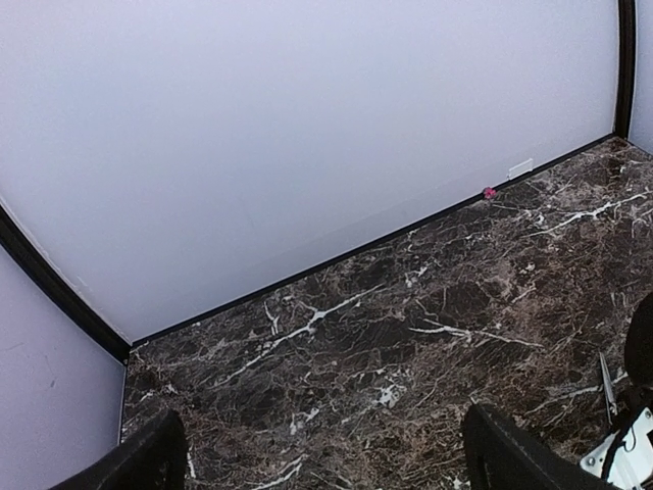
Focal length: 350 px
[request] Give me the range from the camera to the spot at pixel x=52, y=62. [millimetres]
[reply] About 311 mm.
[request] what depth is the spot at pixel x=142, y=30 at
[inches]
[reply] About 13 in.
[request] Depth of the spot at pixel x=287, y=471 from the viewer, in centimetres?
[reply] About 34 cm.
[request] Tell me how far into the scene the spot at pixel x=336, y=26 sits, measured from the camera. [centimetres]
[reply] About 39 cm.
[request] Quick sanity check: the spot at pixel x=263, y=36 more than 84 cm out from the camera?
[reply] Nope.
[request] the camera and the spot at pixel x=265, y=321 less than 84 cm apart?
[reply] Yep.
